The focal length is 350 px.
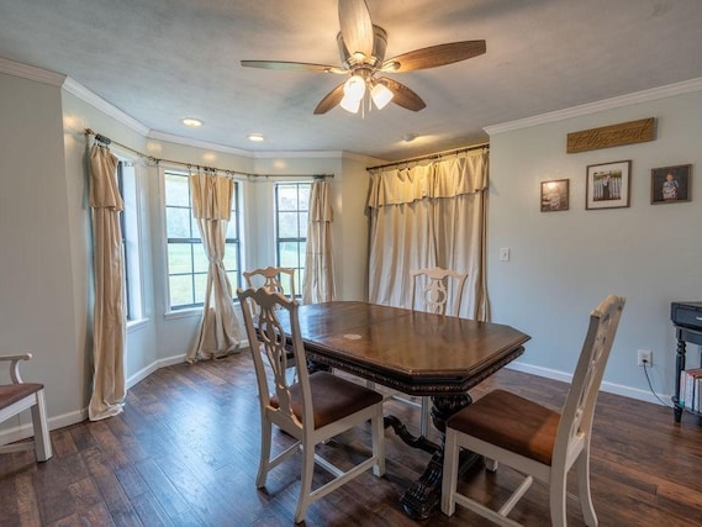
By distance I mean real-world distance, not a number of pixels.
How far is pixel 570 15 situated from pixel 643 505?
7.74 ft

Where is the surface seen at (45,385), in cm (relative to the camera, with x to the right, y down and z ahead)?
(-202, 81, 240)

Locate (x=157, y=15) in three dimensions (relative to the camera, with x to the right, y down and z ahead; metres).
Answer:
(-0.91, -1.18, 1.70)

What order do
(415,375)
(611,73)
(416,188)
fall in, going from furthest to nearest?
(416,188), (611,73), (415,375)

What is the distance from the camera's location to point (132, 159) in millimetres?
3200

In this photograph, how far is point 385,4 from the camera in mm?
1591

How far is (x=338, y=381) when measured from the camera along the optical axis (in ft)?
6.37

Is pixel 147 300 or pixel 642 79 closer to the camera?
pixel 642 79

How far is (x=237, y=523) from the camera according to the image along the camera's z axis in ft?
5.21

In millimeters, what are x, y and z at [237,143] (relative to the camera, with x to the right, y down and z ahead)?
(-1223, -1298, 3863)

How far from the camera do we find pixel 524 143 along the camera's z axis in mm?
3175

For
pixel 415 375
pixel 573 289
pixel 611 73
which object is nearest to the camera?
pixel 415 375

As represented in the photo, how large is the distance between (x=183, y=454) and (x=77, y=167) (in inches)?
81.2

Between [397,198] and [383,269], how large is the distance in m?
0.89

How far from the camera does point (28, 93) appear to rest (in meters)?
2.27

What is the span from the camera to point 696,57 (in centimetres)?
205

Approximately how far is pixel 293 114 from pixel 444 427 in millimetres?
2594

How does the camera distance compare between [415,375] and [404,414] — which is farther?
[404,414]

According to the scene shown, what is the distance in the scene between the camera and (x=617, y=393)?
2.79m

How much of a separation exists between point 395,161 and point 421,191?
34.7 inches

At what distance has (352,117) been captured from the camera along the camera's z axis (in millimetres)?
3099

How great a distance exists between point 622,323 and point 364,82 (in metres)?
2.71

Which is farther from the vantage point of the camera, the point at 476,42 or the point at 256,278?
the point at 256,278
